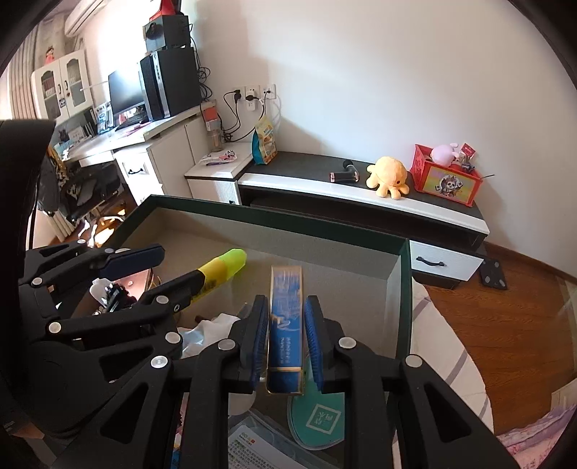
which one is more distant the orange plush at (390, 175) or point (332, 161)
Point (332, 161).
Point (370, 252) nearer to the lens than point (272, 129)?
Yes.
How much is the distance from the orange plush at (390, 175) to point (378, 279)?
752 mm.
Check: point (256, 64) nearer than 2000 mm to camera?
Yes.
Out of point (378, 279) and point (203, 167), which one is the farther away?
Point (203, 167).
